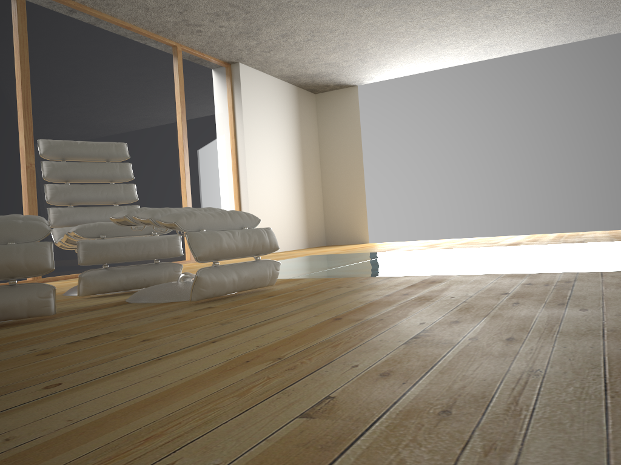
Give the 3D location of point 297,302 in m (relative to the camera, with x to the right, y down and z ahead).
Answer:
(-0.05, 0.33, 2.06)

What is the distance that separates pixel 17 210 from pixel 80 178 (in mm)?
1113

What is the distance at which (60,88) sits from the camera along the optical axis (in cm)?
461

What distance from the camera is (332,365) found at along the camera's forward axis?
108cm

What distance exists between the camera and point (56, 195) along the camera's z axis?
3287 millimetres

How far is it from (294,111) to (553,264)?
5.66 metres

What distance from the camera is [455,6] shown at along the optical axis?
5505mm

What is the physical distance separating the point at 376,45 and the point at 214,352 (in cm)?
584

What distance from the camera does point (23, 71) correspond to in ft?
14.1

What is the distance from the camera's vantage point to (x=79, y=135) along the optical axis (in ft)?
15.6

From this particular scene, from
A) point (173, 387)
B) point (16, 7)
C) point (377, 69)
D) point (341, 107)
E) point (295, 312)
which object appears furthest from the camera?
point (341, 107)

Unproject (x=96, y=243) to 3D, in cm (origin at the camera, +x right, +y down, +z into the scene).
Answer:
(-110, 14, 277)

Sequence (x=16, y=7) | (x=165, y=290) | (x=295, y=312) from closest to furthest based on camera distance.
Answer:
(x=295, y=312) < (x=165, y=290) < (x=16, y=7)

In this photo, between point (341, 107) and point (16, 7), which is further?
point (341, 107)

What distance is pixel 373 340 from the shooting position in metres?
1.28

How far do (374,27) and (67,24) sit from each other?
3.11 meters

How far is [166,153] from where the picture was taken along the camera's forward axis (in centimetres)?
571

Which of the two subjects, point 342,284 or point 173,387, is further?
point 342,284

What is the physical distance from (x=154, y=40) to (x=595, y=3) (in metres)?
4.68

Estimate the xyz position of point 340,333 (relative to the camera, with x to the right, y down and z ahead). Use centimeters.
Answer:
(8, 31, 140)

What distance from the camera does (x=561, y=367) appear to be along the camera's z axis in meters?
0.95

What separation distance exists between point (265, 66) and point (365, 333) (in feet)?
20.1
